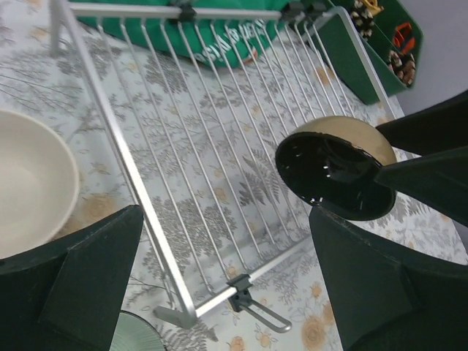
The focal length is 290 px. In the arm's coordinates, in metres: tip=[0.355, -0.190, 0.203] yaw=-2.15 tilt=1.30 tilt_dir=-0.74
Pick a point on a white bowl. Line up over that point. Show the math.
White bowl: pixel (39, 177)
Where the gripper would land: (170, 237)
Offset right in the image ≈ -0.102 m
Offset up in the image ≈ 0.059 m
Image right, in the arm's axes = (cos(yaw), sin(yaw)) = (cos(-2.15), sin(-2.15)) = (-0.547, -0.837)
Image up, in the arm's axes = (-sin(yaw), cos(yaw)) = (0.837, -0.547)
Move = offset right * image right + offset up * image up = -0.102 * (-0.547, -0.837) + 0.059 * (0.837, -0.547) = (0.105, 0.053) m
New position = tip + move = (0.355, -0.190) + (0.105, 0.053) = (0.460, -0.137) m
Distance to move = sqrt(0.105^2 + 0.053^2) = 0.118 m
Lined up to begin with (within 0.02 m)? 0.118 >= 0.02, so no
